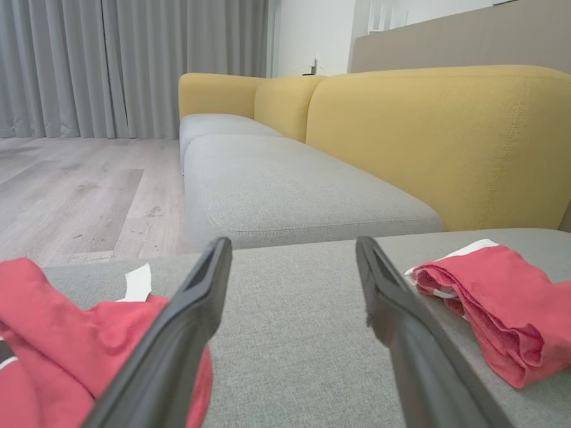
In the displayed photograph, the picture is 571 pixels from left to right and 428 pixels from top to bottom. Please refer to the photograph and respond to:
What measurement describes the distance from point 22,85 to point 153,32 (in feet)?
4.195

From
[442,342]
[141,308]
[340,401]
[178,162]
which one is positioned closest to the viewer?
[442,342]

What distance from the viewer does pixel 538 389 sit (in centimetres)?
21.6

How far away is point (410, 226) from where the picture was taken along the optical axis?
2.224 feet

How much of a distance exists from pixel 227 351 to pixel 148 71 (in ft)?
11.526

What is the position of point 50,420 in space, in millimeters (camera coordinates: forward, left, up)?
(142, 112, -99)

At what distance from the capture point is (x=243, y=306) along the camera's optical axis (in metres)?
0.289

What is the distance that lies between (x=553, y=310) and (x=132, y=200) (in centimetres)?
167.9

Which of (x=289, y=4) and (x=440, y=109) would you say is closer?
(x=440, y=109)

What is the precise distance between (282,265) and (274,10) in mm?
3379

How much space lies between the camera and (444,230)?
2.428 ft

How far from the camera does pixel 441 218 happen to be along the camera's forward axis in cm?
77.8

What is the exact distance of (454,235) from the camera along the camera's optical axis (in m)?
0.502

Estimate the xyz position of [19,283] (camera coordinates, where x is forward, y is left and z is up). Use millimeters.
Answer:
(203, 176, -46)

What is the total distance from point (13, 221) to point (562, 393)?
1706 millimetres

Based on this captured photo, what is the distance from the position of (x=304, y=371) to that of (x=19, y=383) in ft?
0.543

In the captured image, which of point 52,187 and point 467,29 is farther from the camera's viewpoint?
point 52,187

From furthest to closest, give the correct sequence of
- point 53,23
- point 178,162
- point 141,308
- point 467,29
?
point 53,23, point 178,162, point 467,29, point 141,308

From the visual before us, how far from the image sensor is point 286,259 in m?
0.379

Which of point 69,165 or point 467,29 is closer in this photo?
point 467,29

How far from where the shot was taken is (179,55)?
316.2cm

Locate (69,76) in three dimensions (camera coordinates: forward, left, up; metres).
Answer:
(2.926, 2.012, 1.280)

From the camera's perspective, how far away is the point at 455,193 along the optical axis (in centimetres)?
74.1
